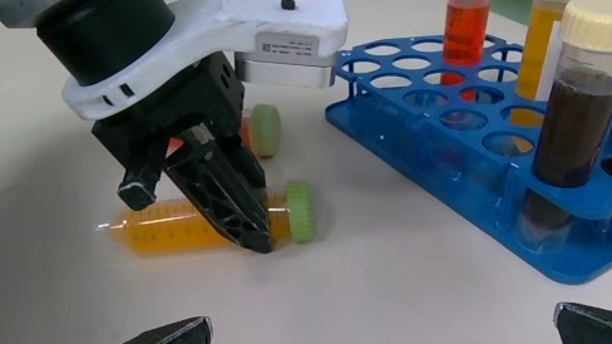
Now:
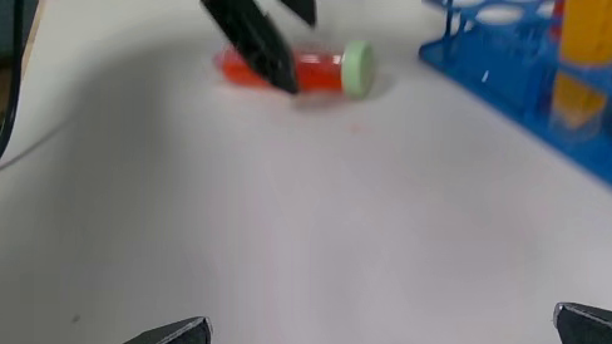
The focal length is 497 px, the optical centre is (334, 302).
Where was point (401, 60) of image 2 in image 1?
[307, 122]
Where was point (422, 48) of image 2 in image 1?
[327, 109]
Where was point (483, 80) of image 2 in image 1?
[380, 140]
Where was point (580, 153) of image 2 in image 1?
[465, 206]
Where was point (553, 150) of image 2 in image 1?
[443, 202]
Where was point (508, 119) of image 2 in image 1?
[403, 175]
